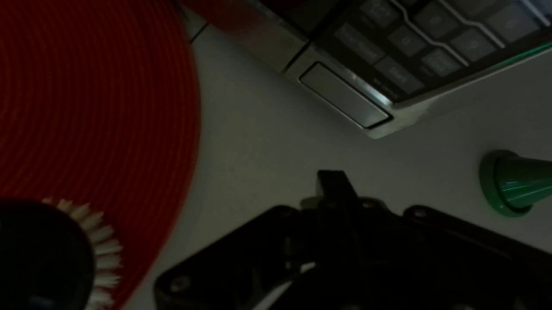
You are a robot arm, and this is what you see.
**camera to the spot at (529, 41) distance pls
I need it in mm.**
134 mm

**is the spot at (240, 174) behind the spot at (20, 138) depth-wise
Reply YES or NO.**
YES

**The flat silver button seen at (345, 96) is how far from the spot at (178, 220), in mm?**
135 mm

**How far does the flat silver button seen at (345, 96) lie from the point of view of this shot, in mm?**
213 mm

